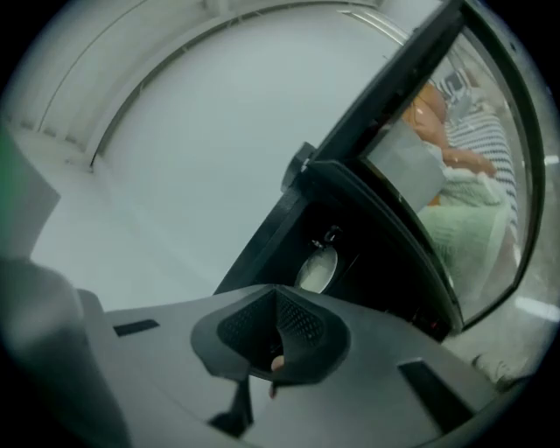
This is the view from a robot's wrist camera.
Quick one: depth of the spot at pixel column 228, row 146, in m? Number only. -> 0.584
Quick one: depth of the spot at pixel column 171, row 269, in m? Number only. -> 0.600
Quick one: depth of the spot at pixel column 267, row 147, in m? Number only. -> 0.592
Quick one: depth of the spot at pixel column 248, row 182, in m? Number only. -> 0.603
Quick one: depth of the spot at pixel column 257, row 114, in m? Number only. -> 0.574
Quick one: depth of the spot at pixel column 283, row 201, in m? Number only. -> 0.149
